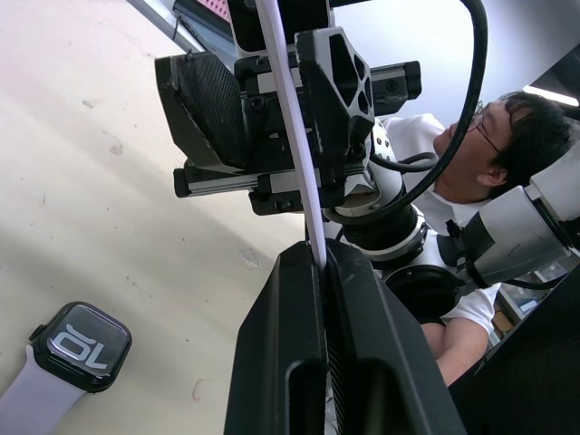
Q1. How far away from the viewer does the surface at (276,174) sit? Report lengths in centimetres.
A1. Roughly 14.3 centimetres

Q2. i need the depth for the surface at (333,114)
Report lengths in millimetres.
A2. Roughly 103 millimetres

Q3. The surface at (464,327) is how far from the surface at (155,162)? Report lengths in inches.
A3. Roughly 32.9 inches

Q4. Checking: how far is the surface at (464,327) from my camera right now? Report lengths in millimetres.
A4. Roughly 851 millimetres

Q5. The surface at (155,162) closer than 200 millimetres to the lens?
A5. No

